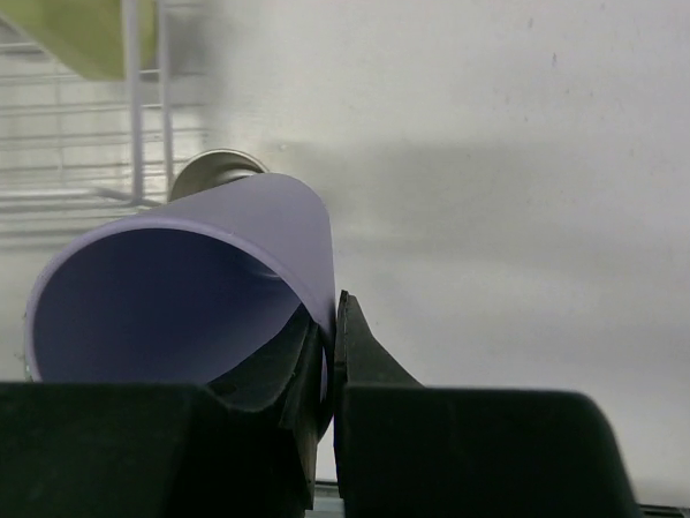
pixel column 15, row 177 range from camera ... 15.3 inches
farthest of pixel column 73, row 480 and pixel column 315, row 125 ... pixel column 315, row 125
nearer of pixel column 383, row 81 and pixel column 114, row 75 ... pixel column 114, row 75
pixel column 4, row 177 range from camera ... 15.3 inches
